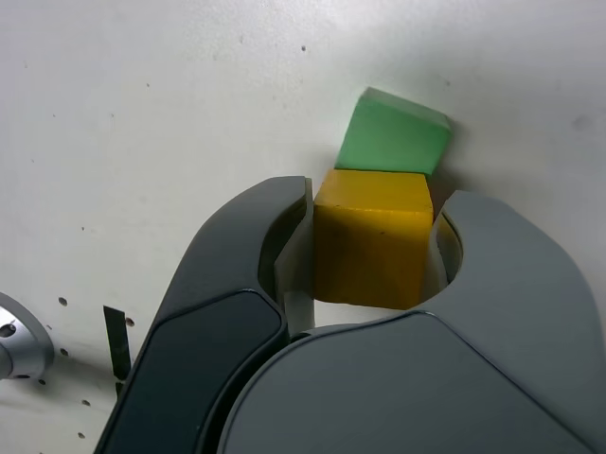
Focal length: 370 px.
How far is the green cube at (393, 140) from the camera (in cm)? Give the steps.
Physical size: about 4.0 cm
Edges: (349, 125), (441, 158)
Apparent size = sqrt((441 - 349)^2 + (158 - 125)^2) = 98 px
Depth = focal length * physical size / apparent size = 370 * 4.0 / 98 = 15.1 cm
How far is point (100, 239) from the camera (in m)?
0.276
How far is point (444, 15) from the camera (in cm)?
16.1
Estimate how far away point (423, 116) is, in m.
0.152
